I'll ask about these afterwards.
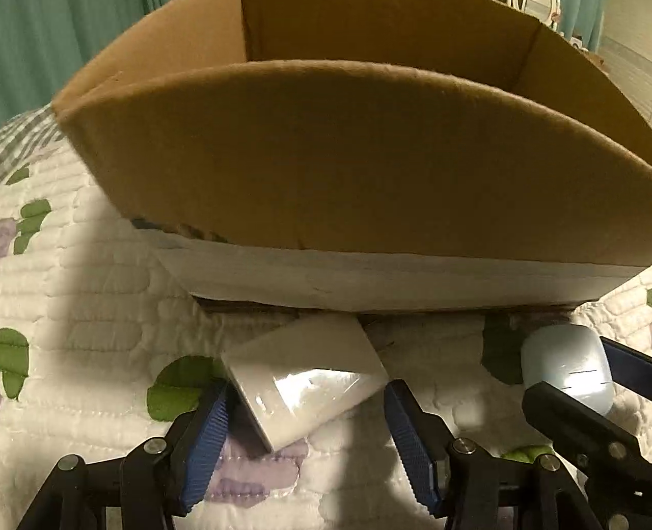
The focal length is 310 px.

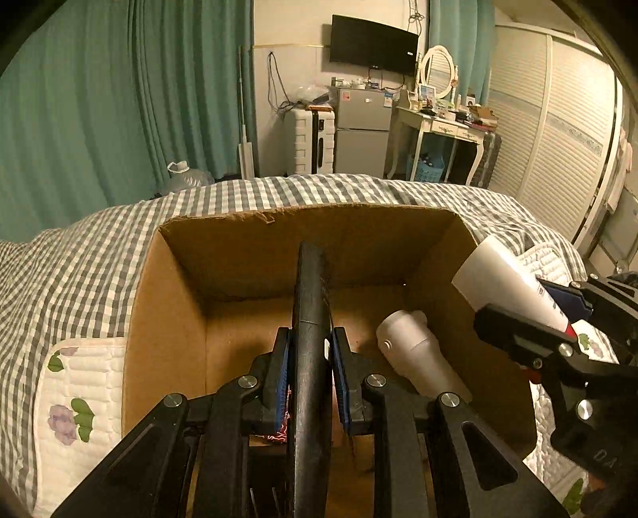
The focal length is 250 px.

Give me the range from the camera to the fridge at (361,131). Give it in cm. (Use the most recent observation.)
144.6
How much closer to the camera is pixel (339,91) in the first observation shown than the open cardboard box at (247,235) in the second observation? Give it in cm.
11.4
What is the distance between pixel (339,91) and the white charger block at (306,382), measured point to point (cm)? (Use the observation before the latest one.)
8.6
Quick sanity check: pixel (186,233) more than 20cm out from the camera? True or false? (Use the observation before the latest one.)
false
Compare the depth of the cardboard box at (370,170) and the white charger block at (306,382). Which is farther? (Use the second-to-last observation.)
white charger block
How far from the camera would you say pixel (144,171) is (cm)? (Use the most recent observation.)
147.5
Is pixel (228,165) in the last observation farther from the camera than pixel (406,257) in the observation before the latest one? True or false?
true
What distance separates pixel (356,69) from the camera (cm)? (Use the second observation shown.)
137.4
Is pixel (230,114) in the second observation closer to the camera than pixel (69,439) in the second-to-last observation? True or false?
false
